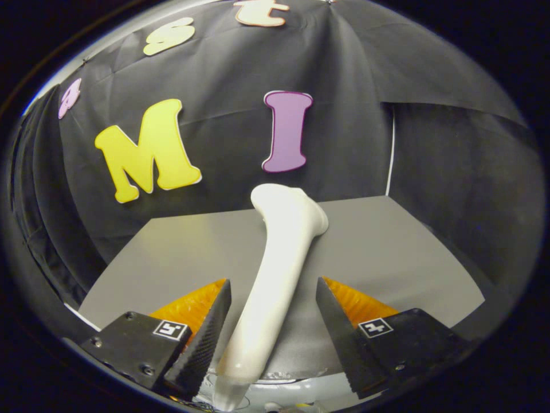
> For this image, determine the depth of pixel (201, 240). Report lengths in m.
Approximately 0.273 m.
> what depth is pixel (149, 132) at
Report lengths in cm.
Maybe 42.0 cm.
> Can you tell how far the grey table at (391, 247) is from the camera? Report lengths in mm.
Depth: 195 mm.
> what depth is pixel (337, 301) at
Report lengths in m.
Roughly 0.103 m from the viewpoint.
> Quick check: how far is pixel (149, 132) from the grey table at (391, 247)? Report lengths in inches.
25.9 in or so.
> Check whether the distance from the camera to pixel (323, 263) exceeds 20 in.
No
